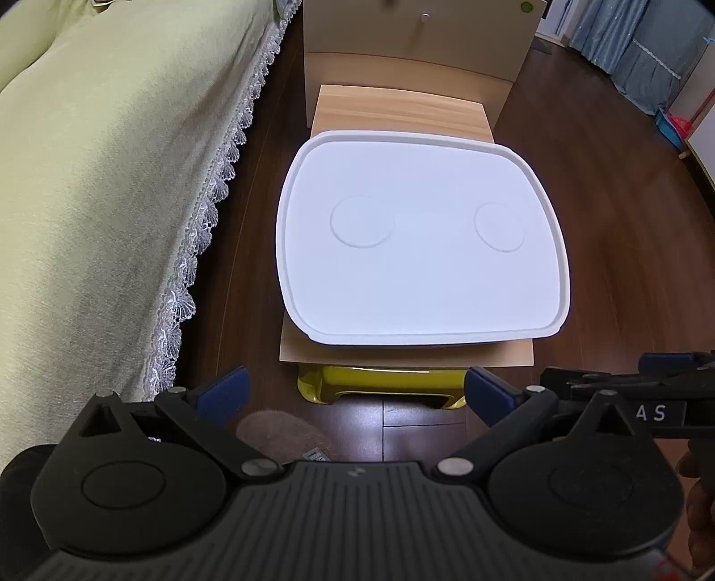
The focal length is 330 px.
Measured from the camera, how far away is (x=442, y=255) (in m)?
0.299

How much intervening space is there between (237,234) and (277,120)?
0.380 m

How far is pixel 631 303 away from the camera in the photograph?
0.642 metres

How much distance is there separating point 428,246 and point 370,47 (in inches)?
16.36

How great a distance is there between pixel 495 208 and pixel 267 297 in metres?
0.420

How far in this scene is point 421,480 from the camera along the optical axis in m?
0.058

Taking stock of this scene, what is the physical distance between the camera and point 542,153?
83.5cm

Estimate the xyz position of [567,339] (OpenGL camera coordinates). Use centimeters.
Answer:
(43.6, -9.9, -59.2)

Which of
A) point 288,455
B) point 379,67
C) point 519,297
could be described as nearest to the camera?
point 519,297

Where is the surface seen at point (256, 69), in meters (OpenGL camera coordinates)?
(-0.239, 0.523, -0.633)

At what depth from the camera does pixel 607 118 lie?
1.045 m

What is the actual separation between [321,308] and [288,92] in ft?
2.822

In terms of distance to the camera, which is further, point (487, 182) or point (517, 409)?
point (487, 182)

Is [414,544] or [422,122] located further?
[422,122]

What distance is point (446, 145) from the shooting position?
0.348 metres

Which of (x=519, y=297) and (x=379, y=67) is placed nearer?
(x=519, y=297)

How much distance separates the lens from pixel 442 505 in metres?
0.050

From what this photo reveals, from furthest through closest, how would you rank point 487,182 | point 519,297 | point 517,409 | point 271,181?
point 271,181, point 487,182, point 519,297, point 517,409

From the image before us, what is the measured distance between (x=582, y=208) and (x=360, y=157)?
758mm

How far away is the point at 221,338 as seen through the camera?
0.552m

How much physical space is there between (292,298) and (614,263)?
844 millimetres

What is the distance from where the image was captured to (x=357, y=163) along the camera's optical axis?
1.088 feet

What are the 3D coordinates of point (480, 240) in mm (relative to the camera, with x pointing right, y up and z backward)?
(119, 50, -307)
